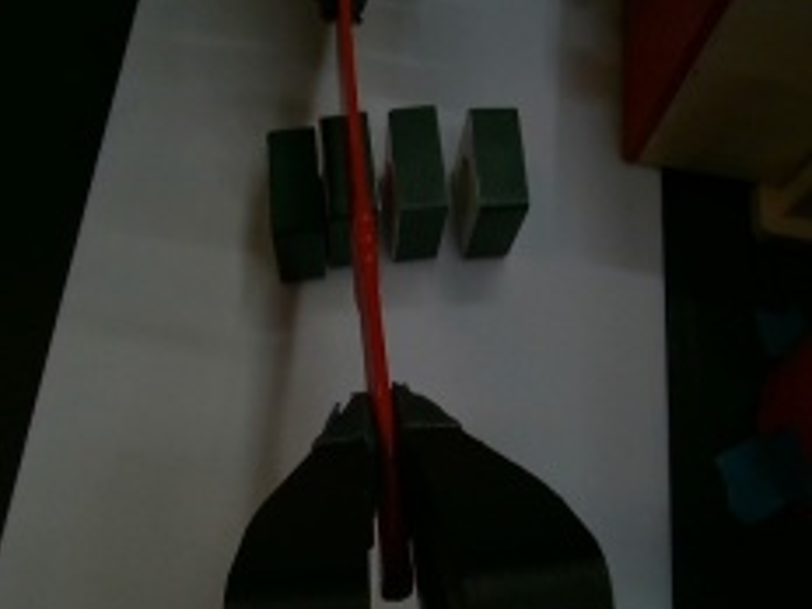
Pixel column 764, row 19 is 0.078m above the table.
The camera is 0.234m above the table.
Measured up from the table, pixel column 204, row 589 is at 0.000m.
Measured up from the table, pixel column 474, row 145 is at 0.038m.
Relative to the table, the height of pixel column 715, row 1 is 0.078m.
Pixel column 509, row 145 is 0.039m above the table.
